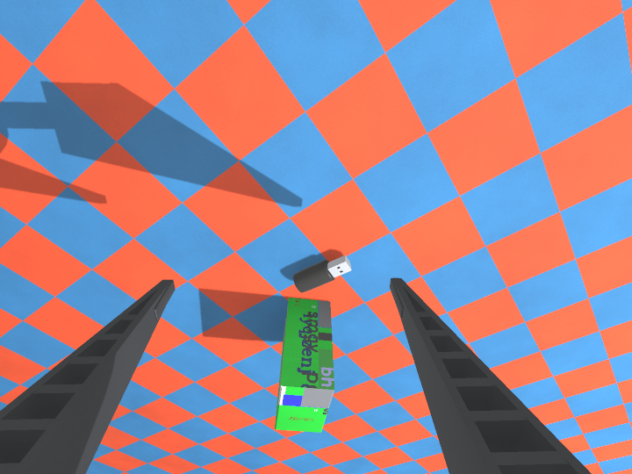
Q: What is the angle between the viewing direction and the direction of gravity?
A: 36 deg.
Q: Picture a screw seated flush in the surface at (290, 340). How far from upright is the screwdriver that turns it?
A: 90 deg.
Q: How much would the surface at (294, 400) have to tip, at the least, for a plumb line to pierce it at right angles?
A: 0 deg.
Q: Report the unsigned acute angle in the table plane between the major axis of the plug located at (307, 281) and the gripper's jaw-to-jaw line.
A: 31 deg.
